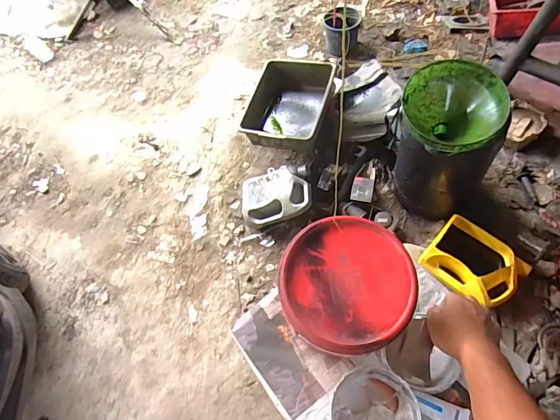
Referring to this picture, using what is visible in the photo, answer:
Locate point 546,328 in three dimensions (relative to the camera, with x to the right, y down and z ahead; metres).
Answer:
(0.869, 0.387, 1.277)

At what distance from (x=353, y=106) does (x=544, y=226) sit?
876 millimetres

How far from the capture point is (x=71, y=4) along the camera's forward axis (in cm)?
235.0

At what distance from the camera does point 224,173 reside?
1746mm

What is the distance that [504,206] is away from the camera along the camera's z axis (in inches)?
59.34

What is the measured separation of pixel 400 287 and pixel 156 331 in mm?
1218

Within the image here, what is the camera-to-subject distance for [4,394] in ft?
3.55

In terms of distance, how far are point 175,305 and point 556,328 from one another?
1.33 meters

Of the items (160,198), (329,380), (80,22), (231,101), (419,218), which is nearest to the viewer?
(329,380)

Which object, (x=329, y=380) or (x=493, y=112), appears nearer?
(x=329, y=380)

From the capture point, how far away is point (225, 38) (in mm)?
2130

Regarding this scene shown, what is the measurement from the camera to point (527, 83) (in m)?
1.68

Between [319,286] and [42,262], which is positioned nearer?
[319,286]

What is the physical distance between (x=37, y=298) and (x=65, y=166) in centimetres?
62.1

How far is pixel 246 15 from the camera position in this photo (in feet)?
7.16

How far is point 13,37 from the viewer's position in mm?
2311

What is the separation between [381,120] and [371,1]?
0.95 m

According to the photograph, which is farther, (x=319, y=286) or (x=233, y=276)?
(x=233, y=276)

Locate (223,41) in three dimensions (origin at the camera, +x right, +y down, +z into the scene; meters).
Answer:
(-0.300, -0.899, 2.122)

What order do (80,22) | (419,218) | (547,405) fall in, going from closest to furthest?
(547,405)
(419,218)
(80,22)

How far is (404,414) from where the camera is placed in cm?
59.7

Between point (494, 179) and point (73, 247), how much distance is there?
1.72 m

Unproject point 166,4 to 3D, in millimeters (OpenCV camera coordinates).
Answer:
(-652, -1178, 2295)
